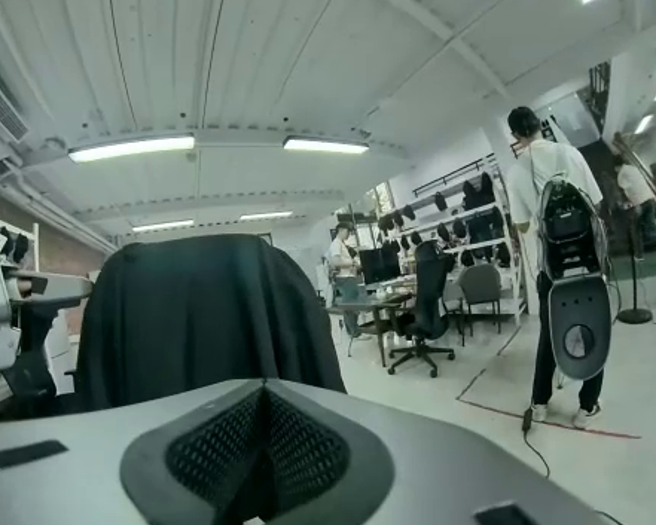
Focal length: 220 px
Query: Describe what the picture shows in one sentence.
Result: A wide-angle view of a white-ceilinged workspace with a black cloth-draped shape in front, desks and office chairs, shelves of dark items along the wall, and a person standing on the right with gear on their back.
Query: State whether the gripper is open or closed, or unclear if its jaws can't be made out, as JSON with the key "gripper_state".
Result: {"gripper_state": "unclear"}
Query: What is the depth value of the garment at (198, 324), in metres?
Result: About 0.27m.
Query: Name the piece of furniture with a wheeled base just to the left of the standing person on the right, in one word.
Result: Chair
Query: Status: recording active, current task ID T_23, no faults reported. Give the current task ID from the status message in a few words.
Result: Task ID T_23
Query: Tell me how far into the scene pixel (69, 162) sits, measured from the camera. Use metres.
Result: It's roughly 1.41m from the lens.
